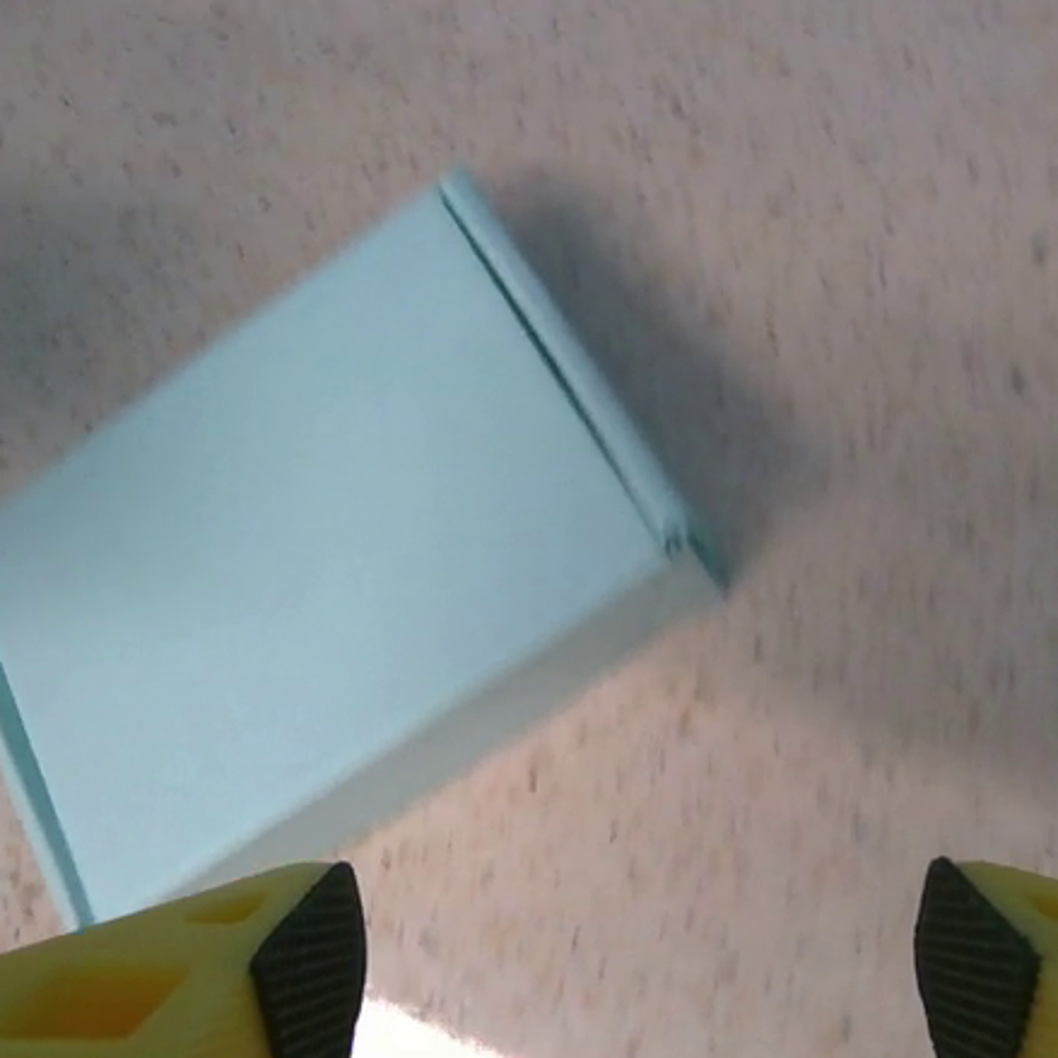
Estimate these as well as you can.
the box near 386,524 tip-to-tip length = 15.4 cm.
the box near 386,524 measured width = 11.0 cm.
